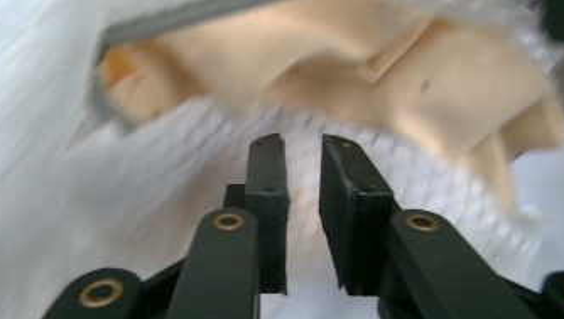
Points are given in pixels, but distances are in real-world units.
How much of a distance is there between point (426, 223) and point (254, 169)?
3.9 cm

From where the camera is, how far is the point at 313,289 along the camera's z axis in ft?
0.59

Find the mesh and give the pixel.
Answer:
(17,167)

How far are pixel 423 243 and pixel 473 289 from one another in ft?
0.04

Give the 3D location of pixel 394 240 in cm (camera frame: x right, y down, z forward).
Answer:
(2.1, 1.5, 6.8)

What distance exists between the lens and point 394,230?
0.07m

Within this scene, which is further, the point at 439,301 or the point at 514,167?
the point at 514,167

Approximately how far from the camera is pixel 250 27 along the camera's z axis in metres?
0.10

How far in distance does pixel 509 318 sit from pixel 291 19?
8.2 cm

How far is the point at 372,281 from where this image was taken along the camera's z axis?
8.0 centimetres

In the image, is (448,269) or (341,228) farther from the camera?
(341,228)

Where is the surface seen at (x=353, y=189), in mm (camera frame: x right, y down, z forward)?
(15, 6, 77)

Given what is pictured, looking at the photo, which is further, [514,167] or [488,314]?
[514,167]

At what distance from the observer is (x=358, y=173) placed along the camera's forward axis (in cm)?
8.3

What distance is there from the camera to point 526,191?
0.23 meters

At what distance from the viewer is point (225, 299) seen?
0.05 meters

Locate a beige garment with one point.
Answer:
(345, 66)

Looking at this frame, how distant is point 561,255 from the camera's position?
21.5 centimetres

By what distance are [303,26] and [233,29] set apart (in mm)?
19
